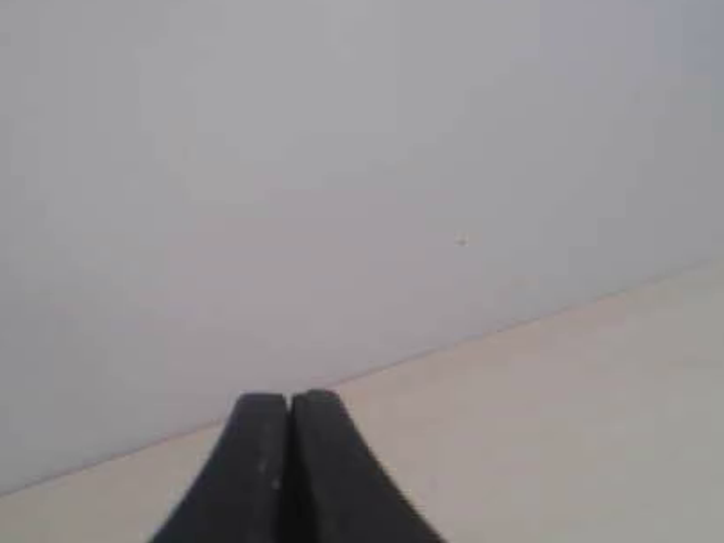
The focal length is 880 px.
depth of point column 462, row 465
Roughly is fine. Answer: 56 cm
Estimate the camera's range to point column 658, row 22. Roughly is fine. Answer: 63 cm
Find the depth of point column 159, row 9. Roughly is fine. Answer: 58 cm
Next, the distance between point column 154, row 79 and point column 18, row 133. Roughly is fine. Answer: 10 cm
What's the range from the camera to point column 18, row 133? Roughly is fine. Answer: 60 cm
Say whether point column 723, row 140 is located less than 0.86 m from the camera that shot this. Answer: yep
